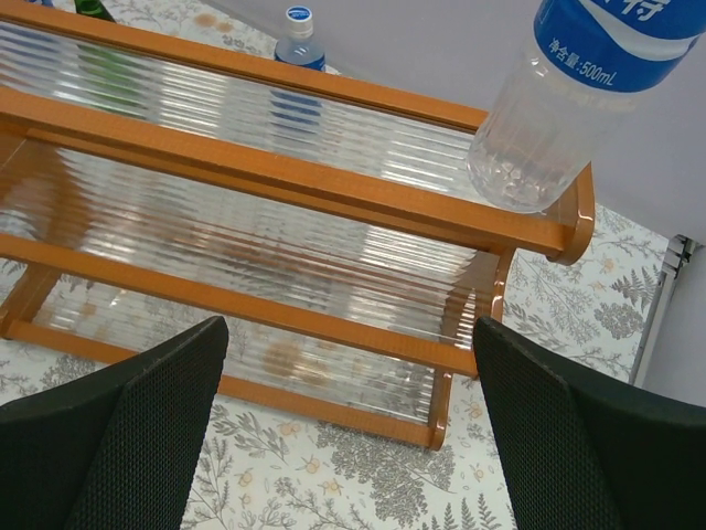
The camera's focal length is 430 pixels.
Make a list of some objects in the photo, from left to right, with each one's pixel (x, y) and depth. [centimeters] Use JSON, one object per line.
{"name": "clear plastic bottle", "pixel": [298, 117], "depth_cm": 29.2}
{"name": "plastic water bottle", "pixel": [299, 46], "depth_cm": 49.8}
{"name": "plastic water bottle", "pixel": [586, 65], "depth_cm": 18.2}

